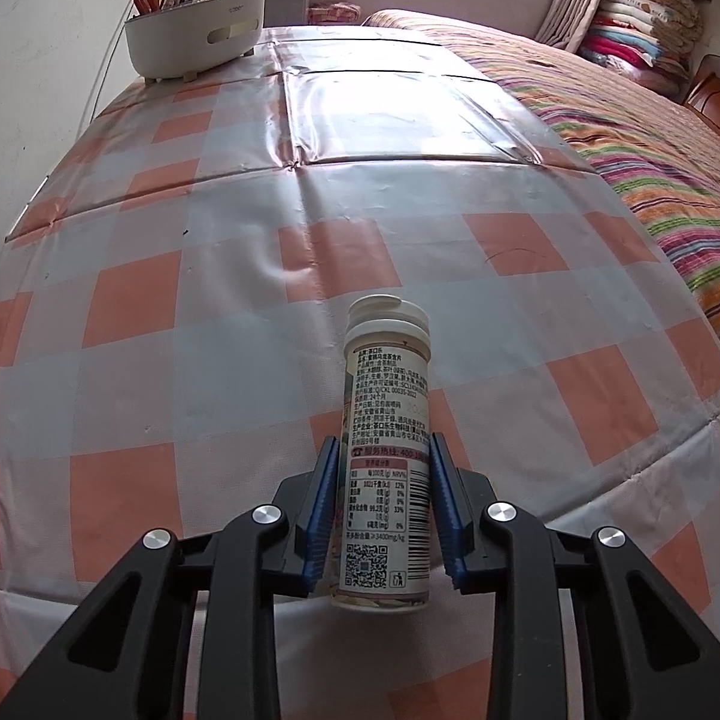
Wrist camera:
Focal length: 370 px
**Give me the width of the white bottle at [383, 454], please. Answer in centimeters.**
2.7 centimeters

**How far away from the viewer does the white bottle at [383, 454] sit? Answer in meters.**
0.103 meters

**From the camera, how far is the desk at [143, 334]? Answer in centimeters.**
14.8 centimeters

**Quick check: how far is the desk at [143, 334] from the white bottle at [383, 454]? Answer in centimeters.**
12.8 centimeters

